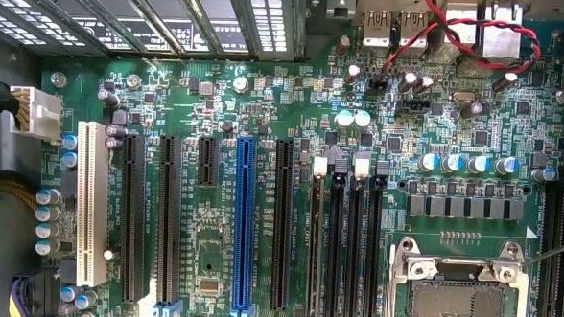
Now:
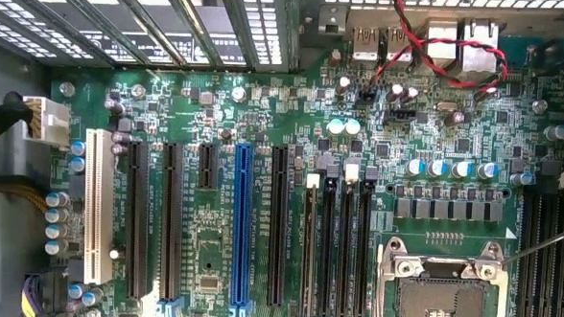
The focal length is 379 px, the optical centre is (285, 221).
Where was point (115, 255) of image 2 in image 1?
[110, 255]
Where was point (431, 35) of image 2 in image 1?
[449, 18]
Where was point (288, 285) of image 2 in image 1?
[293, 288]
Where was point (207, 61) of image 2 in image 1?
[207, 49]
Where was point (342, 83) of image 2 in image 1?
[352, 72]
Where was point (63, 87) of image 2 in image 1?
[55, 77]
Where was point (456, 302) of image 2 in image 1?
[472, 306]
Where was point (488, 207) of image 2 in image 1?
[508, 205]
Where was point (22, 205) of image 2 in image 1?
[11, 202]
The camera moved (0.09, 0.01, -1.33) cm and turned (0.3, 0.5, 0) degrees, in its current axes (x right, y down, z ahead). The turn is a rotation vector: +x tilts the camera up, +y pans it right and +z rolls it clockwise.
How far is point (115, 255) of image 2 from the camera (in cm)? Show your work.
Match in image 1: (110, 255)
Lens distortion: small
With the camera's turn undone = (110, 255) rotated by (-0.3, -0.5, 0) degrees = (106, 257)
Parallax in x = 106 - 115 = -9 px, too small to triangulate
Depth by eye ~ 20.9 cm
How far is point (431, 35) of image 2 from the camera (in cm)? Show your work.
Match in image 1: (449, 18)
Lens distortion: small
With the camera's turn undone = (449, 18) rotated by (-0.3, -0.5, 0) degrees = (445, 21)
Parallax in x = 445 - 431 = 14 px
Pixels from centre = 445 - 285 = 160 px
Depth = (focal length * move right - pixels from centre * move ahead) / parallax = (379 * 0.09 - 160 * (-1.33)) / 14 = (34.11 - (-212.8)) / 14 = 246.91 / 14 = 17.6 cm
